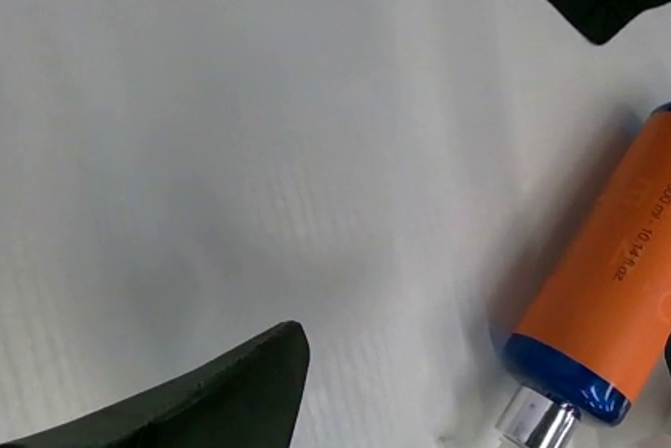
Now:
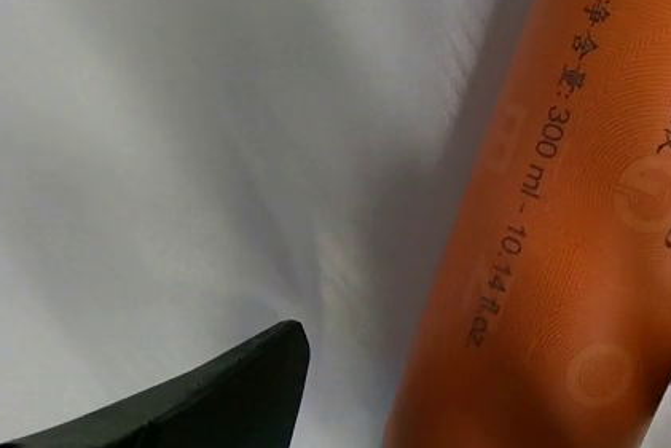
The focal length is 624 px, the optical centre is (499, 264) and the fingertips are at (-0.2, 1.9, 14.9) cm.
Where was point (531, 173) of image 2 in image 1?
[656, 208]
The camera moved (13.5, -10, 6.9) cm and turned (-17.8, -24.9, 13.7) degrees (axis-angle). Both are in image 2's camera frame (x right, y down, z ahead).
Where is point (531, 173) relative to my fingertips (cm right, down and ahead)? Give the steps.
In image 1: (656, 208)
Lens distortion: small
With the camera's turn undone = (656, 208) rotated by (17.8, 24.9, -13.7) degrees = (988, -137)
Disparity in x = 988 - 531 = 457 px
Pixels from centre = 988 - 499 = 489 px
Depth = (focal length * move right - pixels from centre * move ahead) / disparity = (624 * 13.5 - 489 * 6.9) / 457 = (8424 - 3374.1) / 457 = 5049.9 / 457 = 11.1 cm
Right of the camera = (x - centre x) * depth / focal length = (531 - 499) * 11.1 / 624 = 0.6 cm
Down from the camera = (y - centre y) * depth / focal length = (173 - 264) * 11.1 / 624 = -1.6 cm
From the fingertips = (right, down, depth) - fingertips = (0.6, -1.6, 11.1) - (-0.2, 1.9, 14.9) = (0.8, -3.5, -3.8) cm
Would the fingertips close on that exact spot? no
